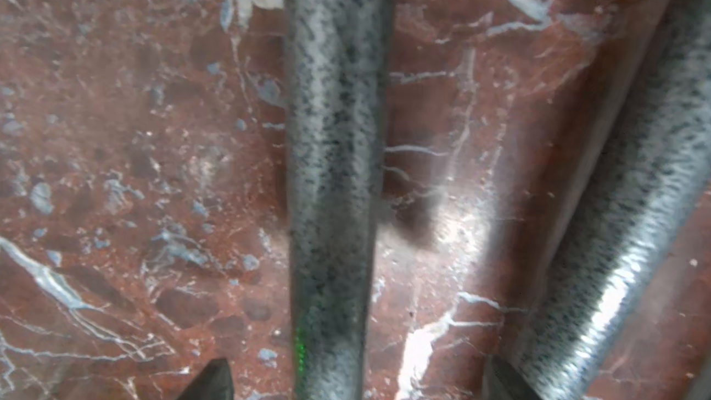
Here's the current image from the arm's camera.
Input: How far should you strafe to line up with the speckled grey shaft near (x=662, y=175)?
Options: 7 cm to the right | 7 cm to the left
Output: 7 cm to the right
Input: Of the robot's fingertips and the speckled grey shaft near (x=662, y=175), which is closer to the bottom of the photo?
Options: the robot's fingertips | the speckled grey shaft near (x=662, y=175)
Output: the robot's fingertips
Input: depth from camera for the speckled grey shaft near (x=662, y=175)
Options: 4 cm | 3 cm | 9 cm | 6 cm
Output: 9 cm
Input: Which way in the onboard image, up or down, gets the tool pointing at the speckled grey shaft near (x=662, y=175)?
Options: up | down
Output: up
